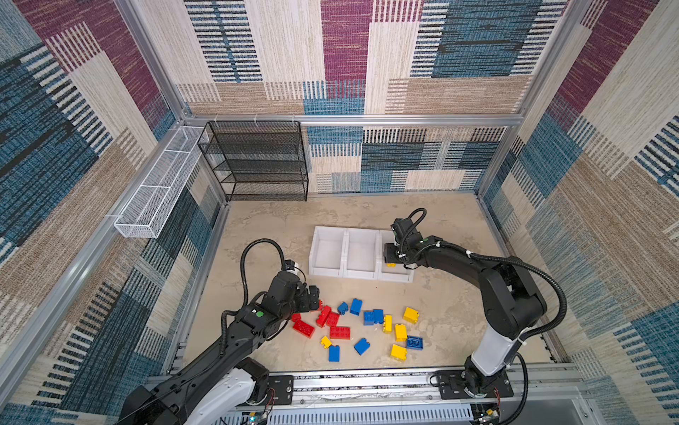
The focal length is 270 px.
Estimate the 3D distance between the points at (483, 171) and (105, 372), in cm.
142.9
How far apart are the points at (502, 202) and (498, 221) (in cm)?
8.2
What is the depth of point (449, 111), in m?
0.966
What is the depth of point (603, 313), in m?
0.689
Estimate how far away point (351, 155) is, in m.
1.111
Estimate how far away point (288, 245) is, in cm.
105.6
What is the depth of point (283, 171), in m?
1.157
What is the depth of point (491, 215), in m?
1.195
